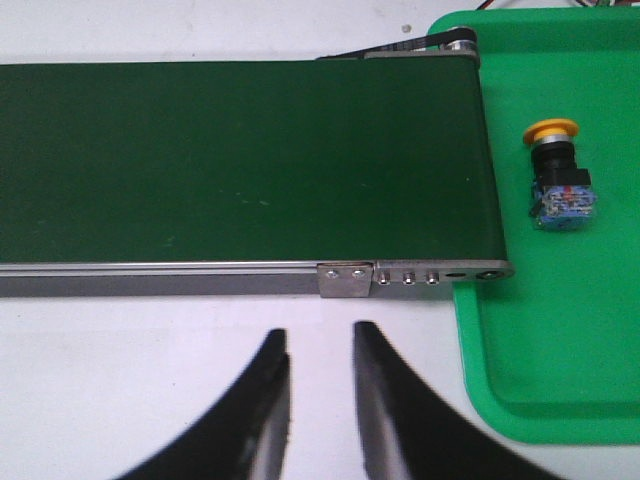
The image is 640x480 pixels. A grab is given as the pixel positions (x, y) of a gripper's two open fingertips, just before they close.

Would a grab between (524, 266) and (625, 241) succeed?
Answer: No

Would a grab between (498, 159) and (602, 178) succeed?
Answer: Yes

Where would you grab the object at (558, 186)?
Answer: [[537, 235], [578, 138]]

